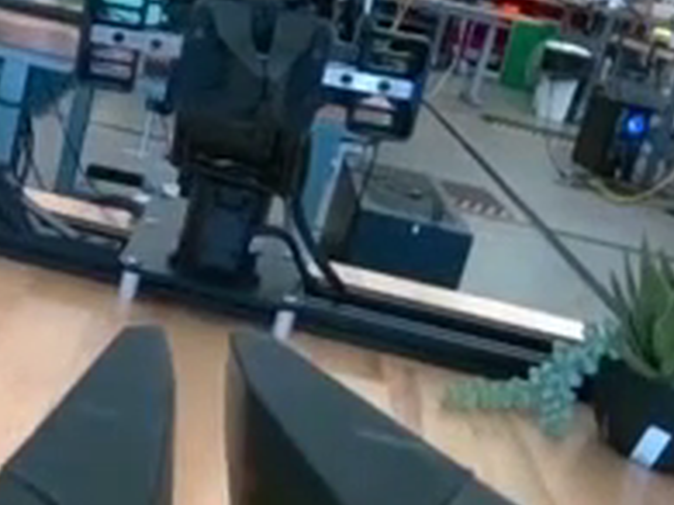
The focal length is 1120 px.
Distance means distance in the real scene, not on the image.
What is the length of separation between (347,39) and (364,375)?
21.2 centimetres

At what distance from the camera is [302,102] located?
608 millimetres

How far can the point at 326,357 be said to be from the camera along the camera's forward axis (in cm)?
74.0

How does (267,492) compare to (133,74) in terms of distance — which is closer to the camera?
(267,492)

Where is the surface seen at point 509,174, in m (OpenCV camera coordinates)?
(0.672, -0.320, 4.831)

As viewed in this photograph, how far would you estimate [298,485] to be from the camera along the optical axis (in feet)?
0.278

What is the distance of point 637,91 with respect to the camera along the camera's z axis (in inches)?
199.96

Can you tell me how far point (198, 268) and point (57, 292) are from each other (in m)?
0.099

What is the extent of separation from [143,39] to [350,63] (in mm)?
118

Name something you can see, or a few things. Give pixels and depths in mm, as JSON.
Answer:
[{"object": "thin slit", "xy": [202, 364], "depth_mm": 677}]

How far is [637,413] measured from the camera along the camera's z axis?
70.3cm

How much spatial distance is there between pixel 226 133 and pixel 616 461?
1.005 feet

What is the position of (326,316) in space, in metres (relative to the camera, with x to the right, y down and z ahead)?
(-0.010, 0.043, 0.777)

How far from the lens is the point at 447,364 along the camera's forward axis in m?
0.786

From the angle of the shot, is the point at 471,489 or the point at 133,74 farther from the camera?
the point at 133,74

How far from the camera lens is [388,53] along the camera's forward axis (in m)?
0.674

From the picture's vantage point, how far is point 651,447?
70.4 centimetres
